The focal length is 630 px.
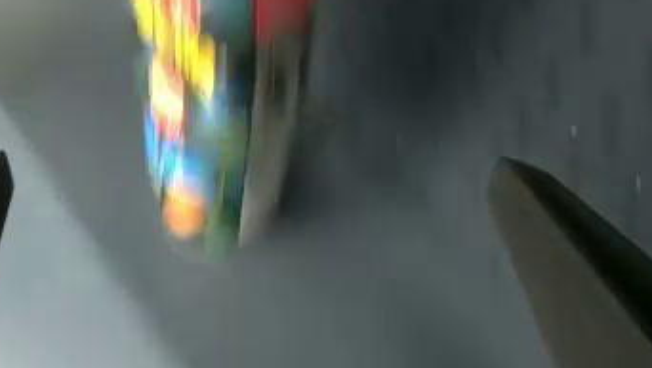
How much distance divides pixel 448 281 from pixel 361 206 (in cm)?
6.0

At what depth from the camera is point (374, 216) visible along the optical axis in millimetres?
356

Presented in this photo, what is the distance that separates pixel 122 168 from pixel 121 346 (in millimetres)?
103

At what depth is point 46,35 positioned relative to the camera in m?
0.384

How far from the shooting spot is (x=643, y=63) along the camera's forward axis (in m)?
0.240

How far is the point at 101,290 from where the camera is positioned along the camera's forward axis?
305 mm

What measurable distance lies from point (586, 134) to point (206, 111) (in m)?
0.154

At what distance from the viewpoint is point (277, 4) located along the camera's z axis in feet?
0.645

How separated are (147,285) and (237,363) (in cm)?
6.1

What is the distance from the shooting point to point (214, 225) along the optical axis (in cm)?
30.4

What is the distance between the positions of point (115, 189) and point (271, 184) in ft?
0.332

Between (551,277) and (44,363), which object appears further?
(44,363)

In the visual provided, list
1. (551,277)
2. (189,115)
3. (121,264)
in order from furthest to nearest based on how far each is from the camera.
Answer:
(121,264), (189,115), (551,277)

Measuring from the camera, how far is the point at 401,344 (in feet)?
1.050

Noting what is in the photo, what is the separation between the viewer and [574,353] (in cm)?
10.2

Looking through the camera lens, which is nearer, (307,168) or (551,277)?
(551,277)

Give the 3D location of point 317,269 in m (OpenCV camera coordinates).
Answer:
(-0.005, 0.045, 0.333)

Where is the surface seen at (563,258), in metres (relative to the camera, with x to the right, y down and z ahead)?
(0.036, 0.012, 0.104)

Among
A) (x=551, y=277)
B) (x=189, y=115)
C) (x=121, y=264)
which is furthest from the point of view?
(x=121, y=264)

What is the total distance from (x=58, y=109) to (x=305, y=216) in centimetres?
16.2

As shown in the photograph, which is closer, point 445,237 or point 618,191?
point 618,191

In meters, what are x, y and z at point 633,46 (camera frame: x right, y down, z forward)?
(0.104, -0.047, 0.238)

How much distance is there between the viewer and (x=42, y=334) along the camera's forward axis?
28.8 centimetres
